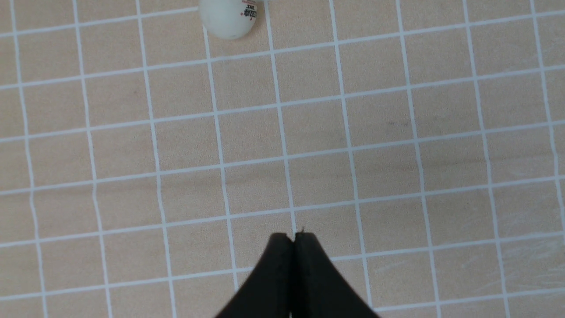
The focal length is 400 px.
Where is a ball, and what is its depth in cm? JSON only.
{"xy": [228, 16], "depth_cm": 26.5}
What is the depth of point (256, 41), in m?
0.30
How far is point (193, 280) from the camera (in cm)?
29.4
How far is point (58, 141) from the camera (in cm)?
30.0
